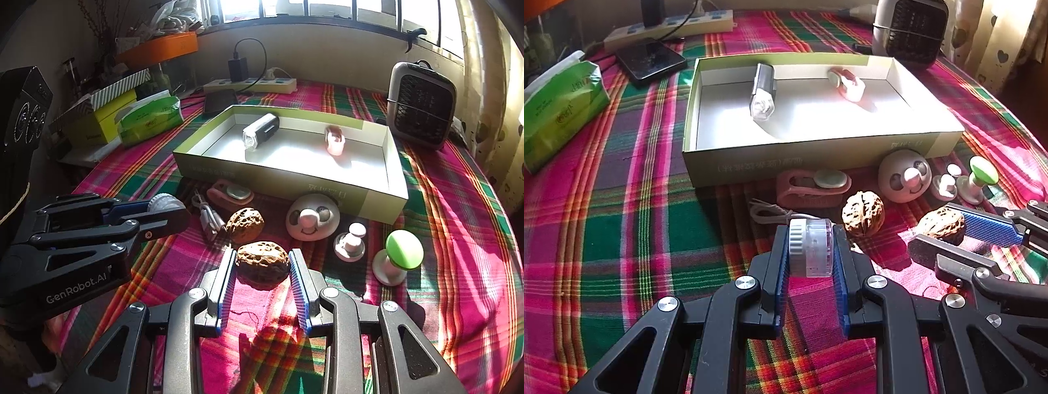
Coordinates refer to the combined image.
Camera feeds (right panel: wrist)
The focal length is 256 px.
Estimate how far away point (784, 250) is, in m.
0.100
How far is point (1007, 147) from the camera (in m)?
0.278
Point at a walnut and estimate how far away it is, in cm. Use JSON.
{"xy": [942, 226], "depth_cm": 12.7}
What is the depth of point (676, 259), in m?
0.139
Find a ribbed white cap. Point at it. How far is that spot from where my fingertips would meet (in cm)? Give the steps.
Where the fingertips would meet: pixel (808, 234), depth ≈ 13.1 cm
Ribbed white cap: pixel (797, 246), depth ≈ 10.0 cm
Ahead = object depth − fingertip depth = 10.0 − 13.1 = -3.1 cm
Right of the fingertips ≈ -0.4 cm
Down from the fingertips ≈ -0.3 cm
Straight-line distance = √(ahead² + right² + down²) = √((-3.1)² + (-0.4)² + (-0.3)²) = 3.1 cm
